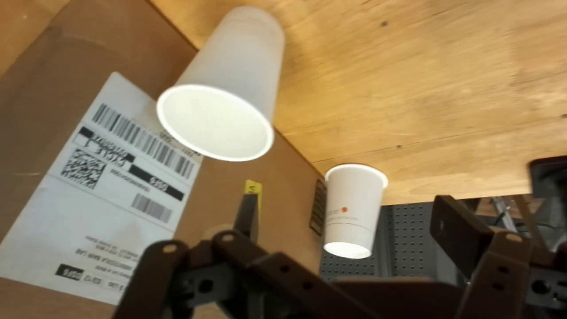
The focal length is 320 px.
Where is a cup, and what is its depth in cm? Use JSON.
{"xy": [215, 107], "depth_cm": 27.6}
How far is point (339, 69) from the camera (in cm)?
31.0
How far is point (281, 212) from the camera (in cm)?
38.7
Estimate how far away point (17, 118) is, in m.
0.20
